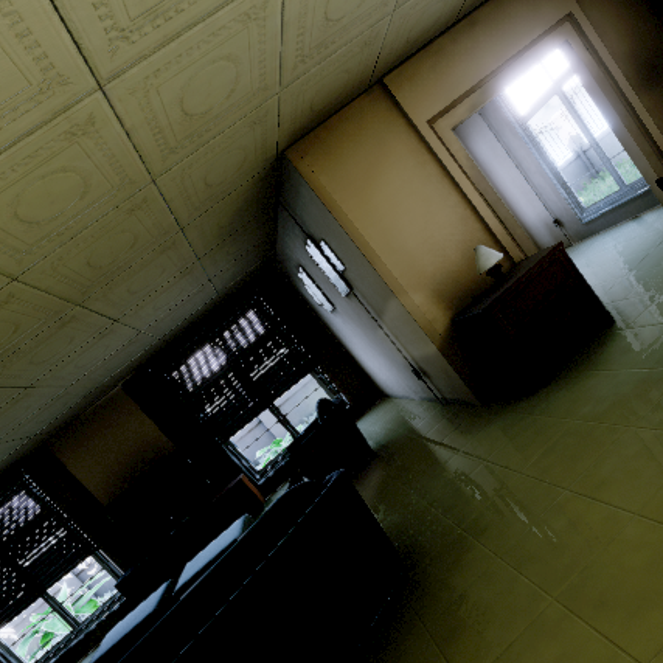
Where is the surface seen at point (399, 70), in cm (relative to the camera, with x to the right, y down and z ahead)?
(63, -222, 456)

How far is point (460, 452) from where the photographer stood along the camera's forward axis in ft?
12.6

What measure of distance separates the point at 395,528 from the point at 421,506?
25 cm

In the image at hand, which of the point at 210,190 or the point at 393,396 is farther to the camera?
the point at 393,396

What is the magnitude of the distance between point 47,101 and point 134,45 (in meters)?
0.42

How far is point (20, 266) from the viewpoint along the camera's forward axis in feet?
10.2

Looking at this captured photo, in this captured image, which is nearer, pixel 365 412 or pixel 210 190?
pixel 210 190

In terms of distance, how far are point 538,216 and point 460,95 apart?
441cm

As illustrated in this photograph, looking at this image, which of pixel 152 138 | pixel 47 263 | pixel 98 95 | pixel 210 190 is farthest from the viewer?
pixel 210 190

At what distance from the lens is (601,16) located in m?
4.92

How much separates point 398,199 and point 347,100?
0.90 m

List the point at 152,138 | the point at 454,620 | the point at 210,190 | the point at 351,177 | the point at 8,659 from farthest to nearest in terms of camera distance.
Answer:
the point at 8,659, the point at 351,177, the point at 210,190, the point at 152,138, the point at 454,620

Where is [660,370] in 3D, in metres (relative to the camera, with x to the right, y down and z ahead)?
(1.96, 0.23, 2.75)

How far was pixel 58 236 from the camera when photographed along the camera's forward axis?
3128mm

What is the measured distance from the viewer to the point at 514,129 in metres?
7.61

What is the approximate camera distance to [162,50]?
7.98 ft

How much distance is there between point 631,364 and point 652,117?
125 inches

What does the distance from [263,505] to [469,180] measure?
5.48 metres

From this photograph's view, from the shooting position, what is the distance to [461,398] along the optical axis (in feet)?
15.5

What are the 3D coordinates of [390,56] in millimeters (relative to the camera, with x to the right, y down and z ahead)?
(517, -2197, 4311)

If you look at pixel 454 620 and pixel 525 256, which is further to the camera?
pixel 525 256

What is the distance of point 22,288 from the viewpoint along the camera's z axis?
11.0 ft

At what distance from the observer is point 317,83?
12.4 feet
